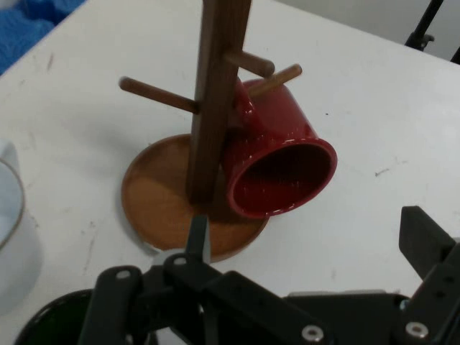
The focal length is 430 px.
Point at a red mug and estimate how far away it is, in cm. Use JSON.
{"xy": [277, 162], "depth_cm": 42.4}
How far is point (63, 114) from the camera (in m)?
0.482
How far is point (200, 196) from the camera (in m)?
0.411
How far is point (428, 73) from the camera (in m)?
0.628
